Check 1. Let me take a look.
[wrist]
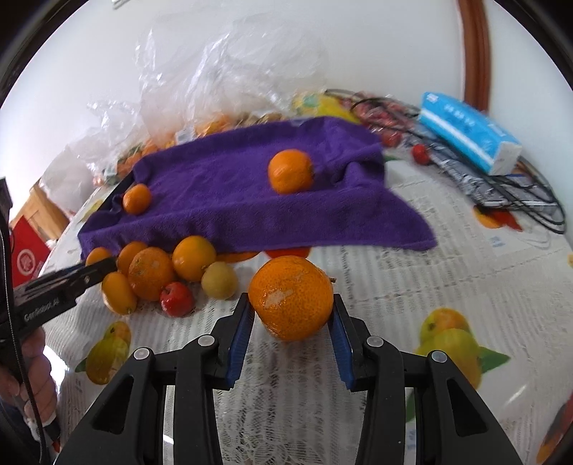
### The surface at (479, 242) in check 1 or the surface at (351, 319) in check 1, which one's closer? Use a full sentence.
Between the surface at (351, 319) in check 1 and the surface at (479, 242) in check 1, the one that comes first in depth is the surface at (351, 319) in check 1.

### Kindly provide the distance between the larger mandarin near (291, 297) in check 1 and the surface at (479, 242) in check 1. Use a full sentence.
From the larger mandarin near (291, 297) in check 1 to the surface at (479, 242) in check 1 it is 0.169 m.

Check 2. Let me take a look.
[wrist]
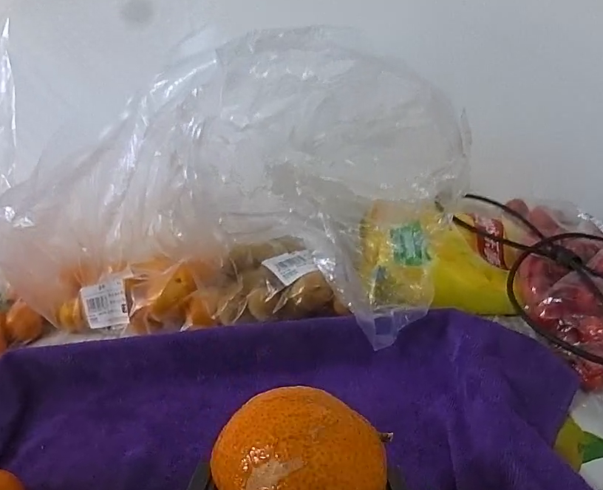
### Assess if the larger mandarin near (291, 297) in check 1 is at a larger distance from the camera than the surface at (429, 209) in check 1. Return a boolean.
false

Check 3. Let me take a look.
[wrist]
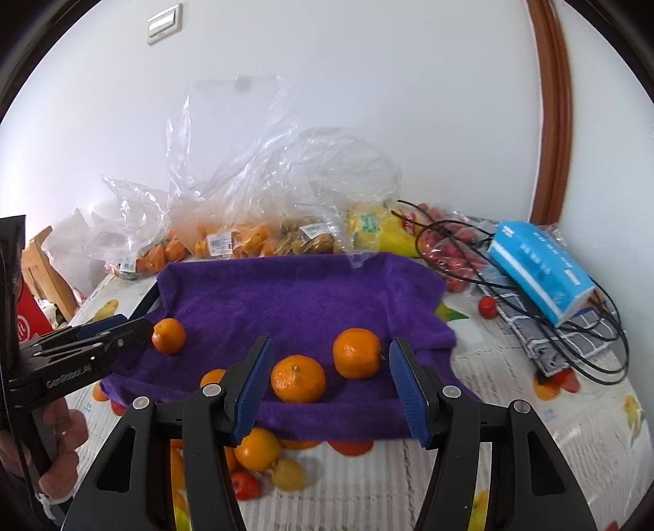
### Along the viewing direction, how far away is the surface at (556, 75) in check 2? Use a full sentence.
Relative to the camera, the surface at (556, 75) in check 2 sits at a depth of 0.353 m.

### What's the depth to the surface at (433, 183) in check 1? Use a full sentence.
In camera coordinates, the surface at (433, 183) in check 1 has a depth of 0.196 m.

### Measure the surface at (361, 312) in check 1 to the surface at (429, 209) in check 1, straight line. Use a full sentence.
Going straight from the surface at (361, 312) in check 1 to the surface at (429, 209) in check 1 covers 0.124 m.

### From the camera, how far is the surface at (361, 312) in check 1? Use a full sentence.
Seen from the camera, the surface at (361, 312) in check 1 lies at a depth of 0.124 m.

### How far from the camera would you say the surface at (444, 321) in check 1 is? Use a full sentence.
The depth of the surface at (444, 321) in check 1 is 0.107 m.

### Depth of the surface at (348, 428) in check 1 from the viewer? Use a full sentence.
The scene depth at the surface at (348, 428) in check 1 is 0.077 m.

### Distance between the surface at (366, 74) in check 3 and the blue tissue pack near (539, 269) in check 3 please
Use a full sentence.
Taking depth into account, the surface at (366, 74) in check 3 and the blue tissue pack near (539, 269) in check 3 are 0.396 m apart.

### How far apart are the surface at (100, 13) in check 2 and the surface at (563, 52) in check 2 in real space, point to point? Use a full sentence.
A string stretched from the surface at (100, 13) in check 2 to the surface at (563, 52) in check 2 would measure 0.396 m.

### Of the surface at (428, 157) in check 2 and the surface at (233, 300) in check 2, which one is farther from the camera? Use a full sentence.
Of the surface at (233, 300) in check 2 and the surface at (428, 157) in check 2, the one with the larger depth is the surface at (233, 300) in check 2.

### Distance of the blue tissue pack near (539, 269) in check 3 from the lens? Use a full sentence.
Relative to the camera, the blue tissue pack near (539, 269) in check 3 sits at a depth of 0.227 m.

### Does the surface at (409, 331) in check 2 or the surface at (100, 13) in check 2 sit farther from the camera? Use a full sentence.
Comparing the surface at (409, 331) in check 2 with the surface at (100, 13) in check 2, the object at greater depth is the surface at (100, 13) in check 2.

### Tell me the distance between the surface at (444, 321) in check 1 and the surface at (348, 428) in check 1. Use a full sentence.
The distance separating the surface at (444, 321) in check 1 and the surface at (348, 428) in check 1 is roughly 0.085 m.

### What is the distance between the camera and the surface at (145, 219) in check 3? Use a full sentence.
The surface at (145, 219) in check 3 appears at a camera distance of 0.278 m.

